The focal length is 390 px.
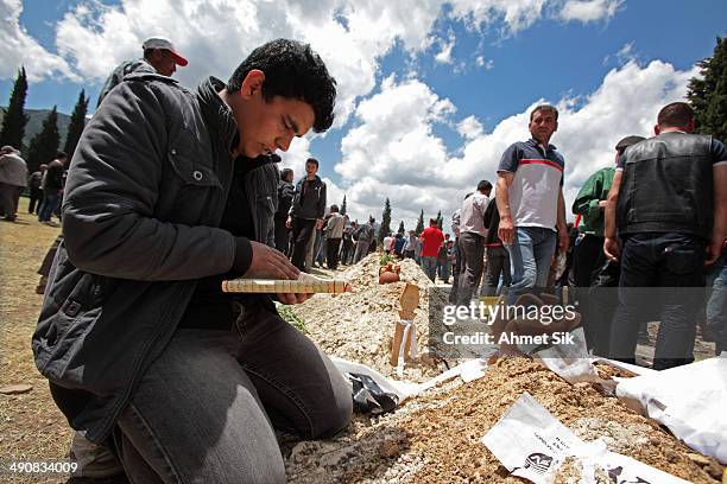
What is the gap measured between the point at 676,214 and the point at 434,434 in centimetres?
221

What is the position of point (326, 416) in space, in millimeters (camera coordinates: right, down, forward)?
(-191, 896, 2002)

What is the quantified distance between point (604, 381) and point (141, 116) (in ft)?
8.55

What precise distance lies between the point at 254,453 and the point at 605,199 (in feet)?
13.0

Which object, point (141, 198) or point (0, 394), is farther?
point (0, 394)

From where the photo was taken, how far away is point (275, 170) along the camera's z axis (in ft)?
6.98

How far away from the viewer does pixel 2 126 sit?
43.0 meters

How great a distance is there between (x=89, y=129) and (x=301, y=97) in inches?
29.7

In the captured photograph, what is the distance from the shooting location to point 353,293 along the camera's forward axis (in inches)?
227

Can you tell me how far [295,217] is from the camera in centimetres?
730

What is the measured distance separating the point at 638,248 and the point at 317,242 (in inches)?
442

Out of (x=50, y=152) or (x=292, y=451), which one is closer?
(x=292, y=451)

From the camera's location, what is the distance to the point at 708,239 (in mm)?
2666

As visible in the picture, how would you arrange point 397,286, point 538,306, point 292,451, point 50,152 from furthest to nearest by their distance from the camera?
point 50,152
point 397,286
point 538,306
point 292,451

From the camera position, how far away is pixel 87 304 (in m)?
1.34

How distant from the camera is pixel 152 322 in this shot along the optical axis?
1.35m

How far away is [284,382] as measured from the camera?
1.99 meters

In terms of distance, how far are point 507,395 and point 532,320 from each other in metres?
0.63

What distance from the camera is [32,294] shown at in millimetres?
4168

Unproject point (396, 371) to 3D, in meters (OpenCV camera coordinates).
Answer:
(0.27, 1.08, 3.24)

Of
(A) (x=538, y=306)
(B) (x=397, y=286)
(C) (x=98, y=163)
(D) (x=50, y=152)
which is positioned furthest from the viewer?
(D) (x=50, y=152)

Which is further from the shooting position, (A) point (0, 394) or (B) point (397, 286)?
(B) point (397, 286)

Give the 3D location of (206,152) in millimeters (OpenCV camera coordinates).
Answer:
(-607, -346, 1509)
